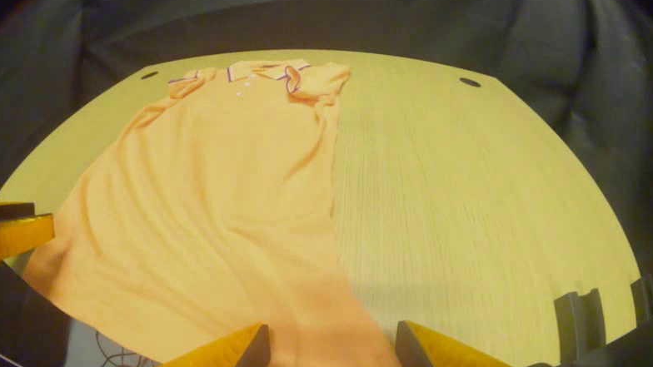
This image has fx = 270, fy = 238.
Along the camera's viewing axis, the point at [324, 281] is 17.5 centimetres out.
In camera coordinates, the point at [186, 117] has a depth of 34.1 centimetres.
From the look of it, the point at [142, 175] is 24.7 centimetres from the camera.
